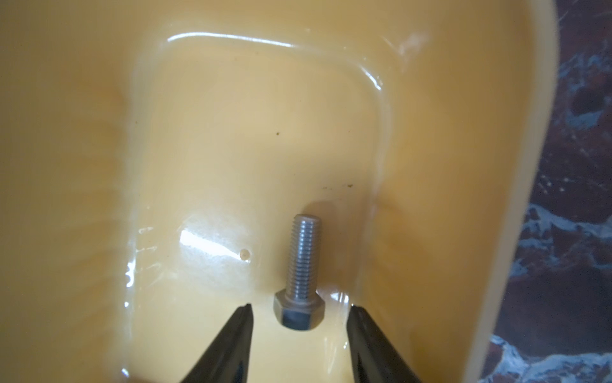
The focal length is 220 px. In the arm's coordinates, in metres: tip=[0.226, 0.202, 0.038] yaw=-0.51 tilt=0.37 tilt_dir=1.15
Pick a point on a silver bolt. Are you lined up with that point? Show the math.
Silver bolt: at (298, 302)
Spot straight below the gripper: (300, 304)
Offset right in the image ~ -0.001 m
Offset up in the image ~ 0.000 m
Image right, in the arm's axes = (cos(yaw), sin(yaw)) = (cos(-0.51), sin(-0.51)) = (0.873, -0.488)
Image up, in the arm's axes = (-sin(yaw), cos(yaw)) = (0.488, 0.873)
Move = offset right * image right + offset up * image up = -0.001 * (0.873, -0.488) + 0.000 * (0.488, 0.873) = (-0.001, 0.000) m
Goal = tip + move = (0.226, 0.202) + (-0.001, 0.000) = (0.225, 0.202) m
Distance to move = sqrt((-0.001)**2 + 0.000**2) = 0.001 m
Lined up (within 0.02 m)? 0.001 < 0.02, so yes
